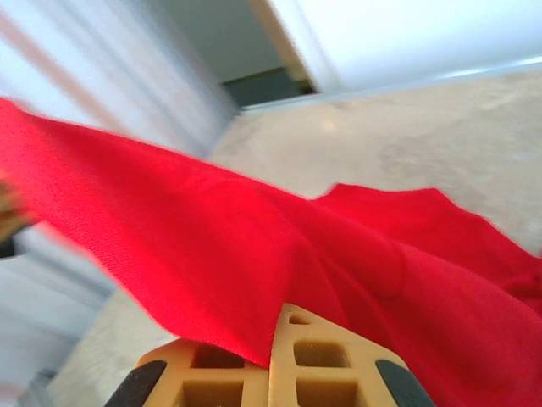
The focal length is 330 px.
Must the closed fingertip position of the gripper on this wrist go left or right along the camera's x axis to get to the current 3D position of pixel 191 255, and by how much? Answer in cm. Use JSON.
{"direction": "left", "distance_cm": 1.8}

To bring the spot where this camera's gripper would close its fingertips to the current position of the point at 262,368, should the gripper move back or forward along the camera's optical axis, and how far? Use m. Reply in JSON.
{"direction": "back", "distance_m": 0.032}

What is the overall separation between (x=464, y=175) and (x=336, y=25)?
41.2 cm

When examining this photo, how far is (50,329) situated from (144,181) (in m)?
0.748

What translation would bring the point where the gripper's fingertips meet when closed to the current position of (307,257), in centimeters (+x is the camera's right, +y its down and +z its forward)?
(1.1, -1.7, 0.9)

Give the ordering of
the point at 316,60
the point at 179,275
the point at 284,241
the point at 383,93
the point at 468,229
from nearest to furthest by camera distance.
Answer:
the point at 179,275 → the point at 284,241 → the point at 468,229 → the point at 383,93 → the point at 316,60

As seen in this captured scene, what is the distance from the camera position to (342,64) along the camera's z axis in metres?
0.721

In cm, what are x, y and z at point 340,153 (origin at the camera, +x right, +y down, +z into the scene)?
(11.9, -7.9, 55.7)

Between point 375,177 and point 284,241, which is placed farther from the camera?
point 375,177

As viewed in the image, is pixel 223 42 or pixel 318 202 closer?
pixel 318 202

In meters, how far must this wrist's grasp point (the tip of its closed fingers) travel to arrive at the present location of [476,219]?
0.339

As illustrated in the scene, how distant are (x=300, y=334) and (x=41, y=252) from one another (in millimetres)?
723

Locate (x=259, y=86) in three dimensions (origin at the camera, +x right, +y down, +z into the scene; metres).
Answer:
(-0.082, -0.994, 2.875)

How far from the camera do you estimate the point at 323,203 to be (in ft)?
1.589

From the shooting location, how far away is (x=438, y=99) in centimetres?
51.0

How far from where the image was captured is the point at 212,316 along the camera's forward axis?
0.067m

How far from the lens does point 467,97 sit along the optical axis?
48.1 cm

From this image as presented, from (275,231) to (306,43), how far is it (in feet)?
2.363

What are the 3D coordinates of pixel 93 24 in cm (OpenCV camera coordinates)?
(-35.6, -35.9, 67.1)

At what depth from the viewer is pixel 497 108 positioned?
44.0 centimetres

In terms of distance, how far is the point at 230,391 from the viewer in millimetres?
60

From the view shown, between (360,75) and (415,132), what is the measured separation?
28.2cm

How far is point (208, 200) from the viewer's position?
0.298 ft

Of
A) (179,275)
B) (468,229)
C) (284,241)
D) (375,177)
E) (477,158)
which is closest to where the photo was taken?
(179,275)

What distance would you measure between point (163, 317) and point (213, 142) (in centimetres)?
86.6

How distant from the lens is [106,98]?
0.703 meters

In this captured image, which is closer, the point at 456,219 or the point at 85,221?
the point at 85,221
